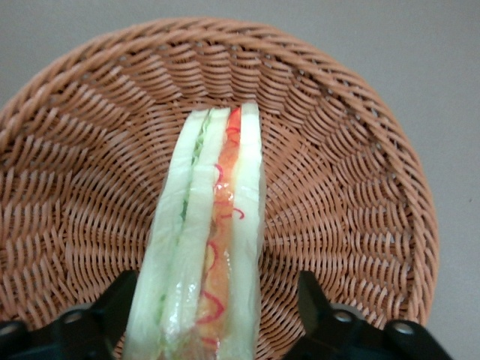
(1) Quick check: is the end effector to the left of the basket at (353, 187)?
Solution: Yes.
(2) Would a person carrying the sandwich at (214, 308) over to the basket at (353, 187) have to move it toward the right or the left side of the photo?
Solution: Right.
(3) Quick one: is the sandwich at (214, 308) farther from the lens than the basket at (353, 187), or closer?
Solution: Closer.
